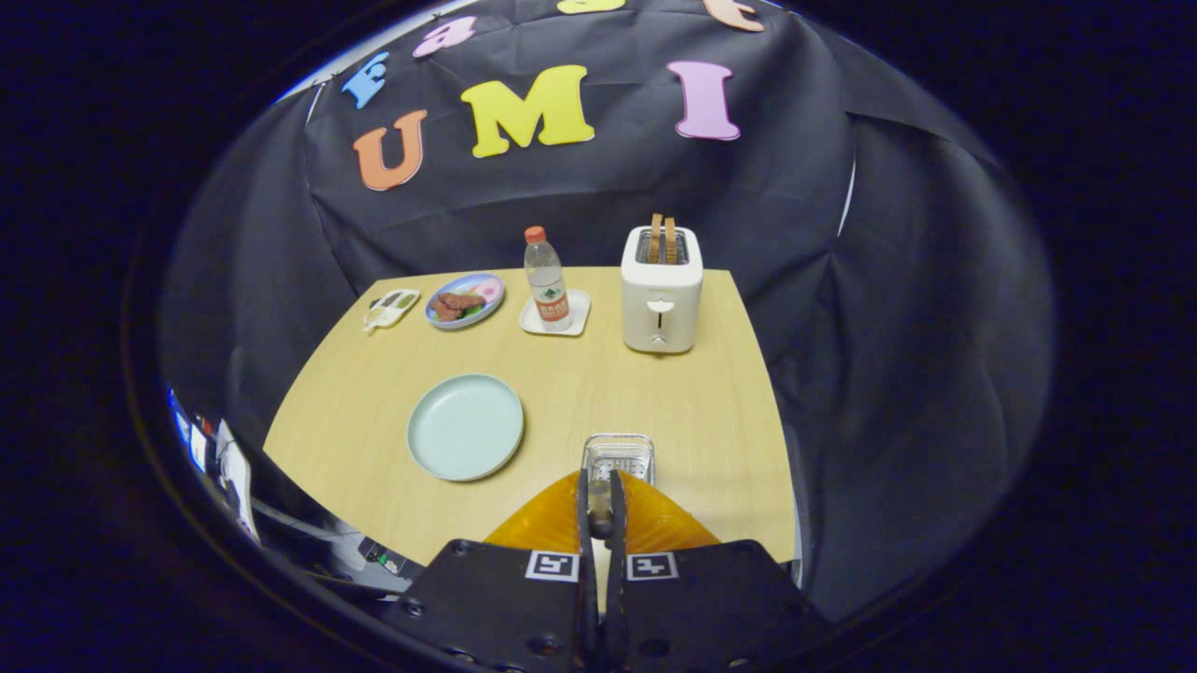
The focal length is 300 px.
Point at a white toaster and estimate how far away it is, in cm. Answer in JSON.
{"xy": [661, 292], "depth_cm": 41.5}
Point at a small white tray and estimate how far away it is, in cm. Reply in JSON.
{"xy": [576, 312], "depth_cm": 61.5}
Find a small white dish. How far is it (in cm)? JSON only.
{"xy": [392, 308], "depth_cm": 68.5}
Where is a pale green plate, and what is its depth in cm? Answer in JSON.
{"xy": [466, 426], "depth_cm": 42.4}
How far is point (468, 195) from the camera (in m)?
0.75
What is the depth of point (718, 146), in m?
0.57
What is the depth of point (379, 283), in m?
0.89
